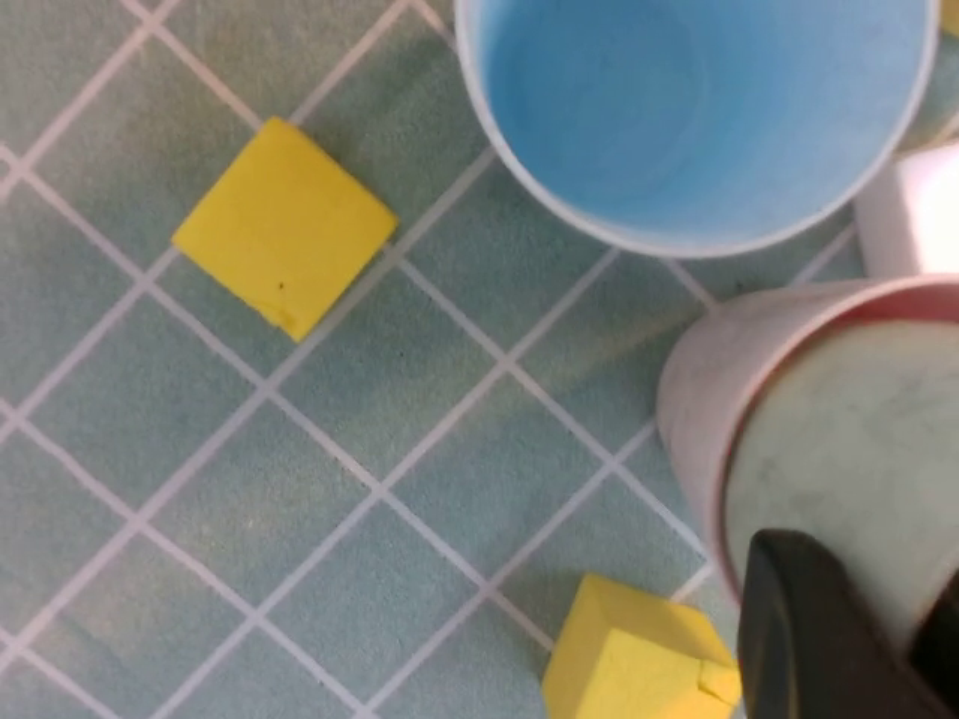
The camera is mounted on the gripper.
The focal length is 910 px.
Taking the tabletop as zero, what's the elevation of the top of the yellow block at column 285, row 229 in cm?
3.7 cm
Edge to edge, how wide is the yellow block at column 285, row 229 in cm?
3.5 cm
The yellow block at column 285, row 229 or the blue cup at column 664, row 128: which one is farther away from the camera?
The blue cup
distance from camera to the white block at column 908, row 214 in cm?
21.4 cm
